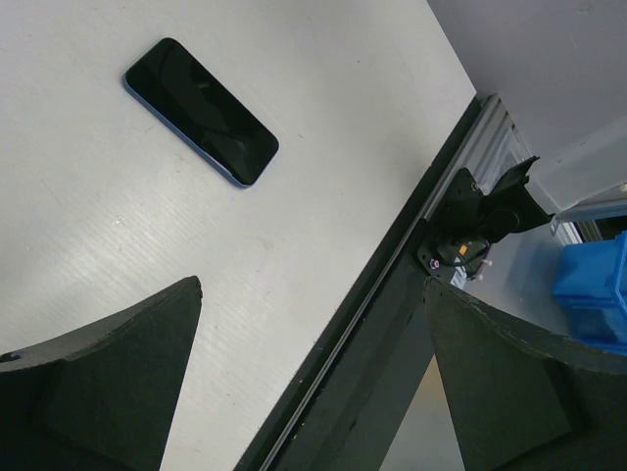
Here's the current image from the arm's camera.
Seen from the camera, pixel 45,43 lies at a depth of 297 mm.
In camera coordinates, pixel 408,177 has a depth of 541 mm.
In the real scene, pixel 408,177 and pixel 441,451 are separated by 381 mm, point to point.
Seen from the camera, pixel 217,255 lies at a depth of 364 mm.
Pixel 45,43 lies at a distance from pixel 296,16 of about 266 mm.
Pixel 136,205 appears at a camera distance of 326 mm.
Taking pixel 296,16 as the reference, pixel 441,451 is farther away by 73 mm.
